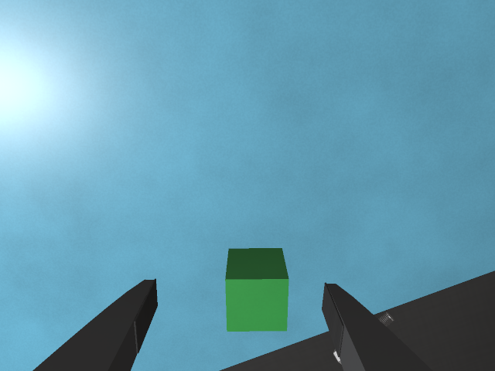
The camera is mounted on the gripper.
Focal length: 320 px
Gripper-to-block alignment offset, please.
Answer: Jog 0.7cm to the right and 1.4cm up.
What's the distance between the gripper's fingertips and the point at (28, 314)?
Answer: The gap is 10.9cm.
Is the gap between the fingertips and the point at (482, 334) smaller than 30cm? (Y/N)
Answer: Y
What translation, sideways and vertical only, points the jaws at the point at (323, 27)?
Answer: It needs 3.2cm to the right and 11.3cm up.
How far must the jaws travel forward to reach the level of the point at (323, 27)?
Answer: Roughly 0.8cm ahead of the tips.
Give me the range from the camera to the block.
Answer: I'd say 12.7cm.
